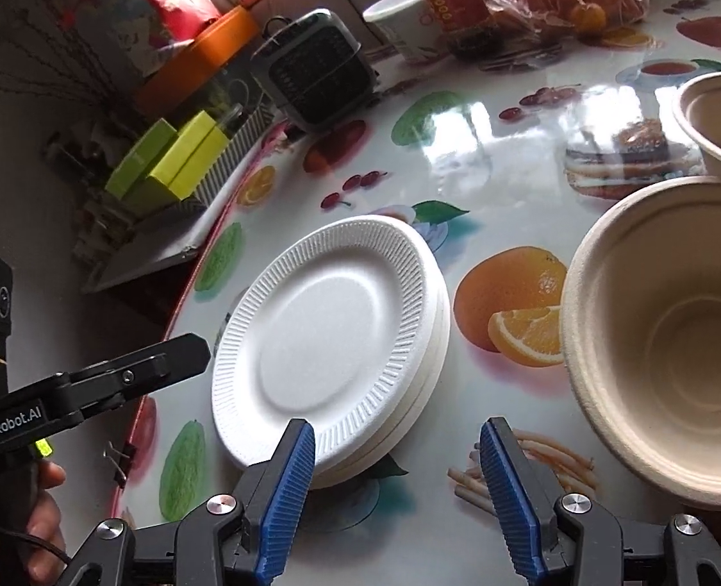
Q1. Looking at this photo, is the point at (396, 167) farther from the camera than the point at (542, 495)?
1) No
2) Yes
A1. 2)

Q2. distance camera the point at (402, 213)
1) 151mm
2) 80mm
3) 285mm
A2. 3)

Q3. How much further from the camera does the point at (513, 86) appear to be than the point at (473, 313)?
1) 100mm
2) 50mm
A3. 1)

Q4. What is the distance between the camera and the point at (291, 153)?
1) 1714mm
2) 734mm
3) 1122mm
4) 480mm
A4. 4)

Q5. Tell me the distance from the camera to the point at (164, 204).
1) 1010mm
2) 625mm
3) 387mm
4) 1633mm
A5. 2)

